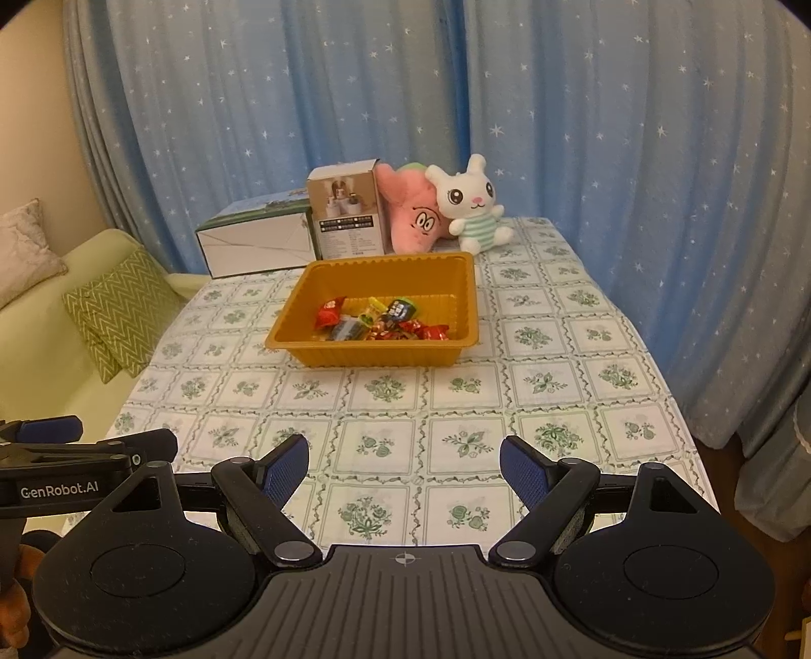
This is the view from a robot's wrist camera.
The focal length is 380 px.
**Seen in the photo, is the white rabbit plush at pixel column 466, row 197 positioned left or right of the green cushion at pixel column 131, row 305?**
right

**Given a maximum jaw aperture of 60cm, is the orange tray at pixel column 440, row 282 narrow enough to be grasped between the jaws?**
yes

**Looking at the picture, would you say the box at pixel column 350, row 225 is left or right of the green cushion at pixel column 131, row 305?**
right

